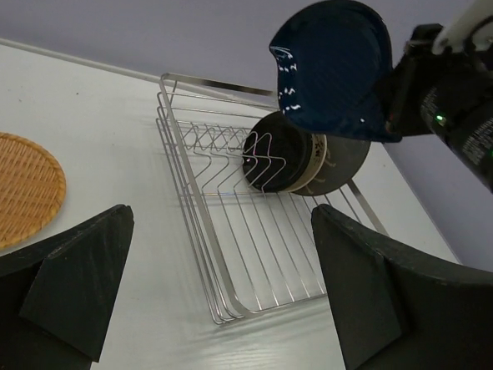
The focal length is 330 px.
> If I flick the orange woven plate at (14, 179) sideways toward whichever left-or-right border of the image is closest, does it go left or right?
left
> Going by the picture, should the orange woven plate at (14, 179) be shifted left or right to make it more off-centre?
left
